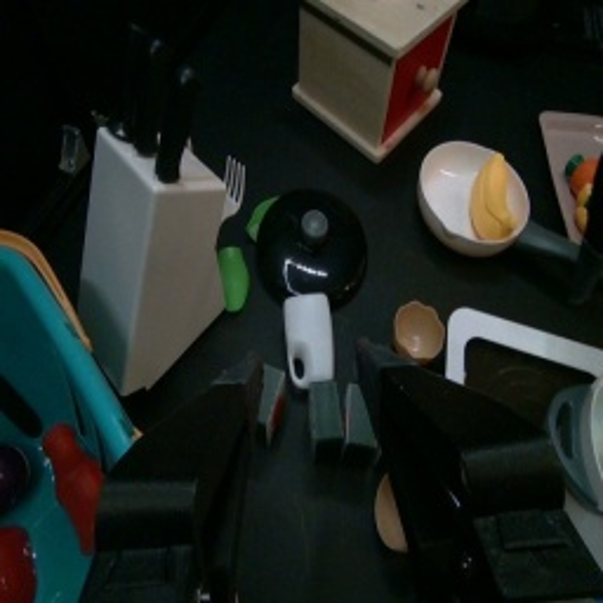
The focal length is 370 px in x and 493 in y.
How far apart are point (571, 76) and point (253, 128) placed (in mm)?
478

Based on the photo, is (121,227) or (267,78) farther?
(267,78)

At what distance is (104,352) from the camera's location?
28.1 centimetres

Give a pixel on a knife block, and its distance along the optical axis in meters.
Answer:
[161,215], 0.237 meters

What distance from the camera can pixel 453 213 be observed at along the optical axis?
16.36 inches

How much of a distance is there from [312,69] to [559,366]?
37.4 cm

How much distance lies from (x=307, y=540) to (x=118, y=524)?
219 mm

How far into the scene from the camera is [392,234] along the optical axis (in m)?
0.401

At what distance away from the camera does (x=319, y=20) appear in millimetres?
429

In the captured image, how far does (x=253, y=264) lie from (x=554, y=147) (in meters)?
0.412

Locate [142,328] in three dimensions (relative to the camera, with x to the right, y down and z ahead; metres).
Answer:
(-0.115, 0.013, 0.264)

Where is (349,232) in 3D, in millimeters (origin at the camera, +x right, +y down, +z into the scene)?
(47, -55, 374)

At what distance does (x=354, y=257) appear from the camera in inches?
14.19

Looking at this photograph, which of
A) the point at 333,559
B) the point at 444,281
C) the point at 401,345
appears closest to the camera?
the point at 333,559

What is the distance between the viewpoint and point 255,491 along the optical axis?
0.899 feet

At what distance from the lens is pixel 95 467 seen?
0.251m

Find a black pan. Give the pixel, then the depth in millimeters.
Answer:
(307,248), 355 millimeters

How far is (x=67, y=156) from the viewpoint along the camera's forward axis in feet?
1.310

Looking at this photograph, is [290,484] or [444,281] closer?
[290,484]
